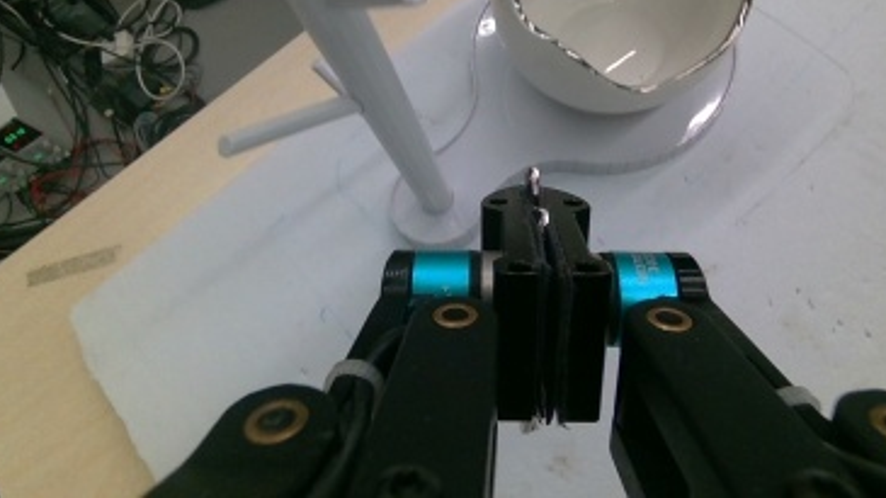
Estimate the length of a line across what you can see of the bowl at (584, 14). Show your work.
True size ≈ 12.8 cm
Edge pixels: (493, 14), (746, 14)
Size in the image = 746 - 493 = 253 px
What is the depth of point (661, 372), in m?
0.063
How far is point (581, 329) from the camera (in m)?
0.084
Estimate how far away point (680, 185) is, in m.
0.315
